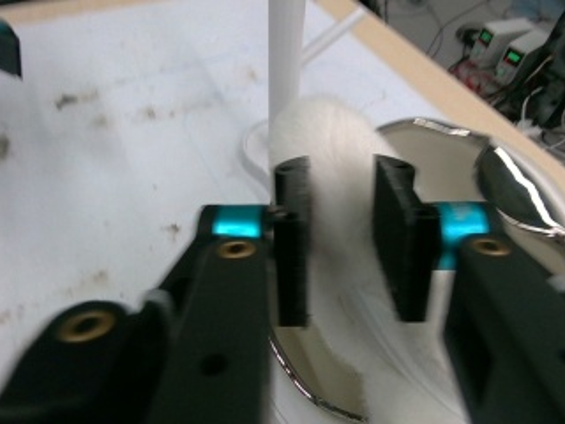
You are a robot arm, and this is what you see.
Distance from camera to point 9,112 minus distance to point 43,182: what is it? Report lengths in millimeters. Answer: 44 millimeters.
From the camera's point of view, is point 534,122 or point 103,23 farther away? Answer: Point 534,122.
